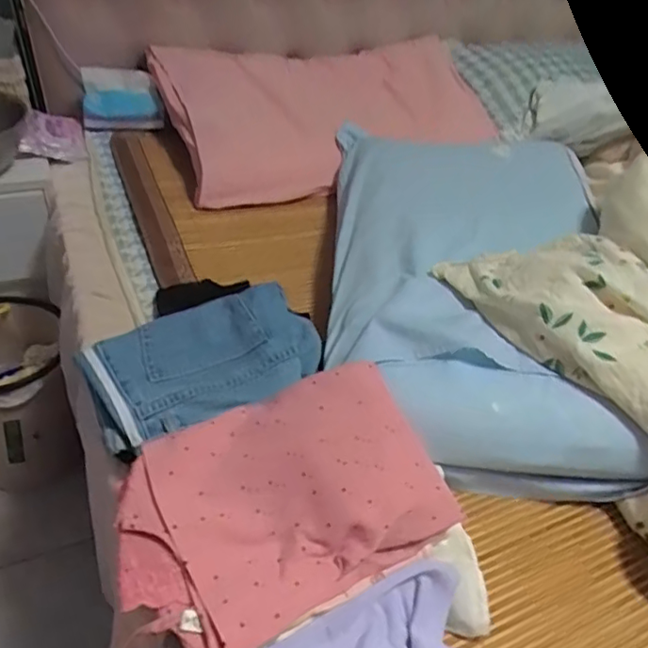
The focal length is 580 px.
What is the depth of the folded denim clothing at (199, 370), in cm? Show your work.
Endpoints: (96, 411), (309, 318)
Actual size ≈ 25.0 cm
Size in pixels = √((309 - 96)² + (411 - 318)²) = 232 px
Depth = focal length · actual size / size in pixels = 580 · 25.0 / 232 = 62.5 cm
